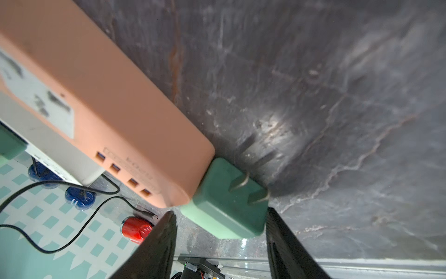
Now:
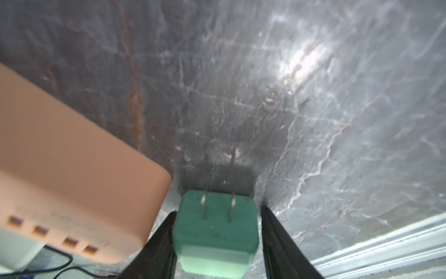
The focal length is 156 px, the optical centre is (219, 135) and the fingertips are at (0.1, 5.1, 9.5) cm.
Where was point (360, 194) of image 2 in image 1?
[408, 206]
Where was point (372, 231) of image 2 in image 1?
[413, 252]
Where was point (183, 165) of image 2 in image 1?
[211, 131]
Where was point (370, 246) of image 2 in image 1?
[405, 267]
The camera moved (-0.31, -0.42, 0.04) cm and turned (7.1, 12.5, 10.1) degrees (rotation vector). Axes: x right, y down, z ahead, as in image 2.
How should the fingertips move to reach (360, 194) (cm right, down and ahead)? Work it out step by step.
Match in image 1: (408, 206)
Lens distortion: small
With the camera's turn undone = (408, 206) rotated by (-7.1, -12.5, -10.1) degrees = (355, 186)
Parallax in y = 186 - 194 = -8 px, too small to triangulate
Depth by eye ≈ 8.3 cm
Right of the camera = (x - centre x) × depth / focal length = (360 - 219) × 8.3 / 156 = 7.5 cm
Down from the camera = (y - centre y) × depth / focal length = (194 - 135) × 8.3 / 156 = 3.1 cm
From the fingertips = (right, down, depth) - fingertips = (7.5, 3.1, 8.3) - (0.1, 5.1, 9.5) = (7.4, -2.0, -1.2) cm
If I closed now, would that point be between the fingertips? no
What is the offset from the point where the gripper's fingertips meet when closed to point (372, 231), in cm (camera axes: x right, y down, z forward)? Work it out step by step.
Match in image 1: (413, 252)
Lens distortion: small
With the camera's turn undone = (413, 252) rotated by (-7.1, -12.5, -10.1) degrees = (370, 225)
Parallax in y = 225 - 231 = -6 px, too small to triangulate
Depth by eye ≈ 10.0 cm
Right of the camera ≈ 9.9 cm
Down from the camera ≈ 5.8 cm
From the fingertips = (right, down, depth) - fingertips = (9.9, 5.8, 10.0) - (0.1, 5.1, 9.5) = (9.8, 0.7, 0.5) cm
If I closed now, would that point be between the fingertips? no
